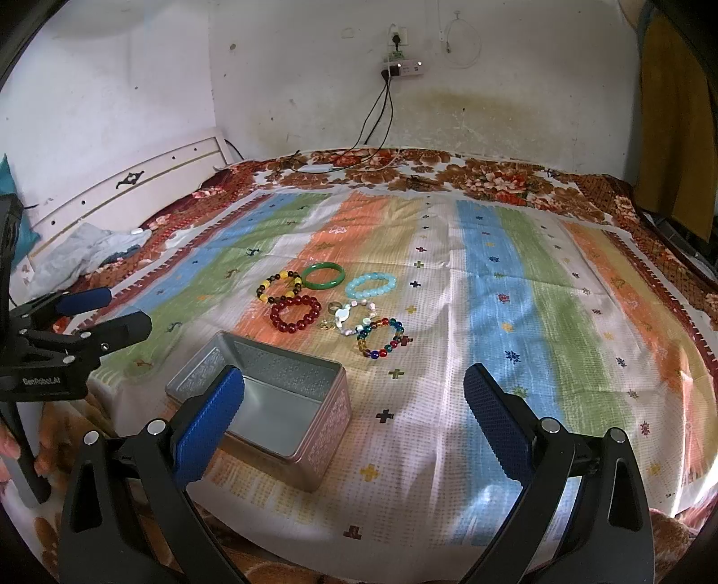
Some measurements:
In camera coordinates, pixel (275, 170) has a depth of 108.9 cm.
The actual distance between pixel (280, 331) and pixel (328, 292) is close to 10.3 cm.
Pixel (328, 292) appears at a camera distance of 42.5 cm.
